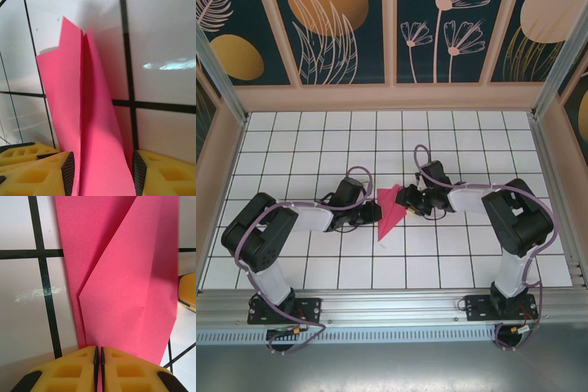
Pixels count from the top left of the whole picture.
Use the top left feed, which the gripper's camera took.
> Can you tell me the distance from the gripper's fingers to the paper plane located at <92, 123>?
2.5 cm
